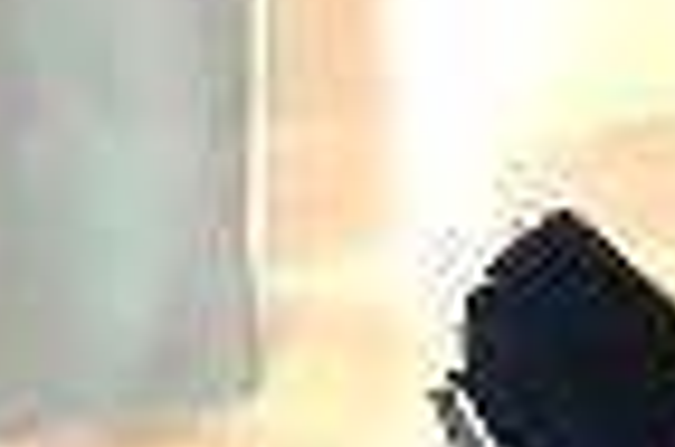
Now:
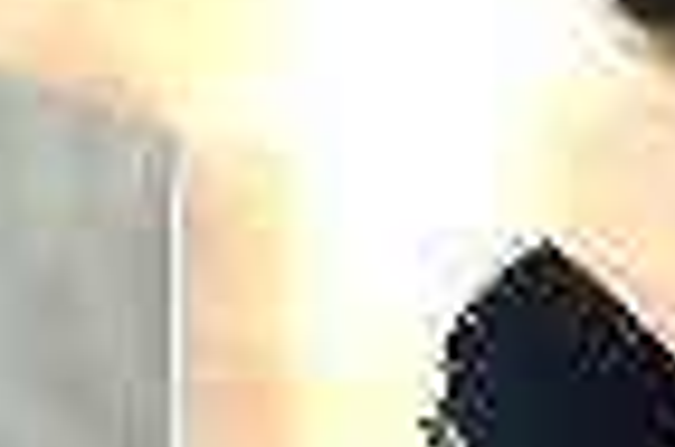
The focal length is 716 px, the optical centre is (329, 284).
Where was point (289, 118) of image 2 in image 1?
out of view
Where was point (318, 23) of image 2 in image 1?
out of view
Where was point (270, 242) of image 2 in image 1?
out of view
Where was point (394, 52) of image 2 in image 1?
out of view
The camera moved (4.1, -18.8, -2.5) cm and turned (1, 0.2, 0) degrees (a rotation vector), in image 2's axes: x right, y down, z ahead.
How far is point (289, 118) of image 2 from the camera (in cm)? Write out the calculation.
Same point in image 1: out of view, so can't triangulate
Depth by eye ~ 32.0 cm
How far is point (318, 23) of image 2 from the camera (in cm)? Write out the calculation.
Same point in image 1: out of view, so can't triangulate
Depth by eye ~ 31.5 cm
